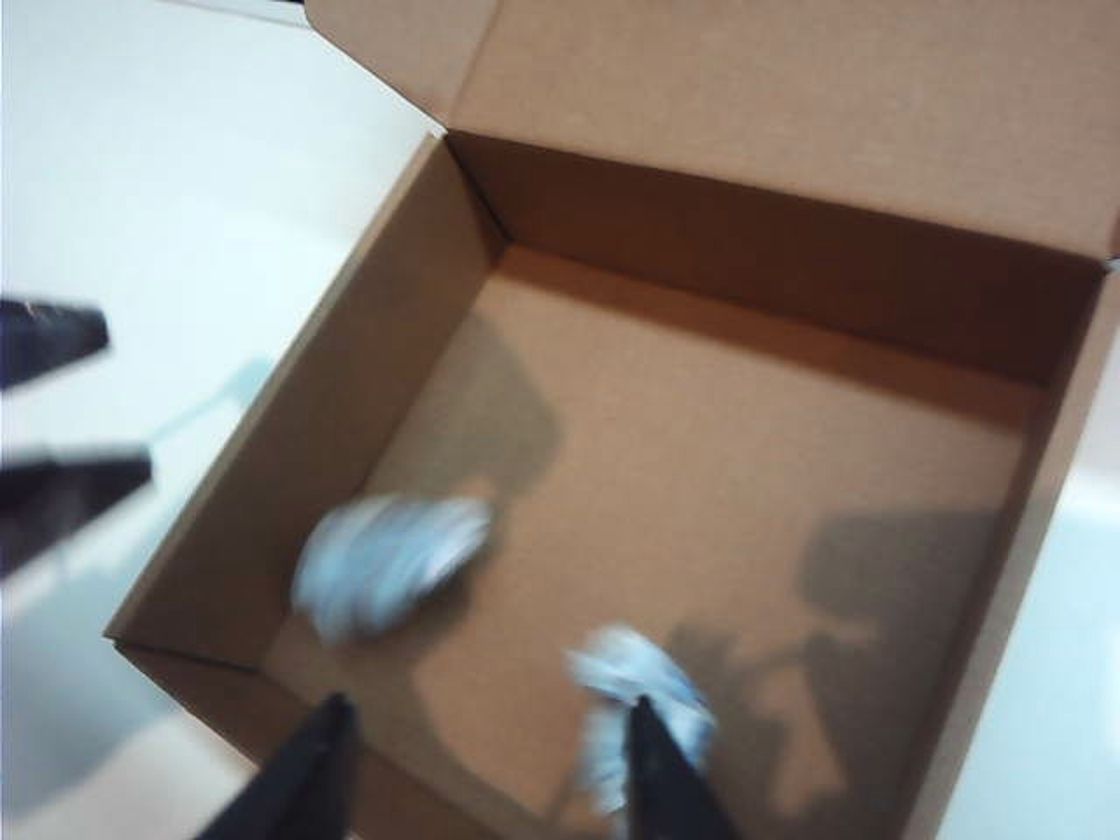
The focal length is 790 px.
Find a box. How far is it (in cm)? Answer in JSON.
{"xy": [737, 293], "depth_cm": 26.9}
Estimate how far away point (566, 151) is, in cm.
25.0
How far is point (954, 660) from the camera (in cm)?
19.0
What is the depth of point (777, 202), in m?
0.22
